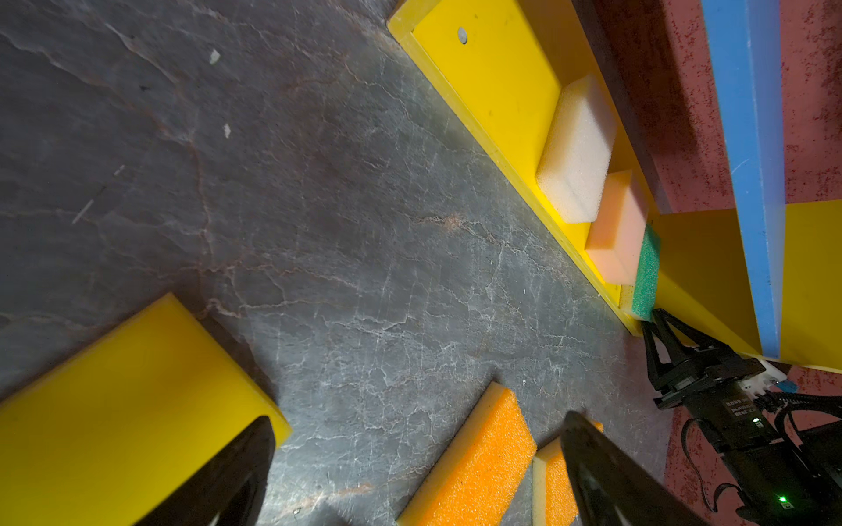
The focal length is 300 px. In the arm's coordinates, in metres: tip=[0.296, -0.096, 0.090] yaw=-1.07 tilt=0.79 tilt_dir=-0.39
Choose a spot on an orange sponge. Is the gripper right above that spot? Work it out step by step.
Orange sponge: pixel (466, 492)
Going straight down, the gripper lands at: (318, 362)
Gap right in the picture ≈ 0.093 m
Gap up in the picture ≈ -0.097 m
Picture right, in the arm's axes = (cos(yaw), sin(yaw)) = (cos(-1.07), sin(-1.07)) = (0.480, -0.877)
Picture up, in the arm's axes = (-sin(yaw), cos(yaw)) = (0.877, 0.480)
Move = gap right · picture right + gap up · picture up = 0.093 · (0.480, -0.877) + (-0.097) · (0.877, 0.480) = (-0.040, -0.128) m
New position = tip + move = (0.296, -0.096) + (-0.040, -0.128) = (0.256, -0.224) m
Length of the move = √((-0.040)² + (-0.128)²) = 0.134 m
Lined up (within 0.02 m)? 0.134 ≥ 0.02, so no
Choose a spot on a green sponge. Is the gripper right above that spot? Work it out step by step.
Green sponge: pixel (636, 296)
Going straight down, the gripper lands at: (318, 362)
Gap right in the picture ≈ 0.390 m
Gap up in the picture ≈ 0.007 m
Picture right, in the arm's axes = (cos(yaw), sin(yaw)) = (cos(-1.07), sin(-1.07)) = (0.480, -0.877)
Picture up, in the arm's axes = (-sin(yaw), cos(yaw)) = (0.877, 0.480)
Move = gap right · picture right + gap up · picture up = 0.390 · (0.480, -0.877) + 0.007 · (0.877, 0.480) = (0.193, -0.339) m
New position = tip + move = (0.296, -0.096) + (0.193, -0.339) = (0.489, -0.435) m
Length of the move = √(0.193² + (-0.339)²) = 0.390 m
Lined up (within 0.02 m)? 0.390 ≥ 0.02, so no
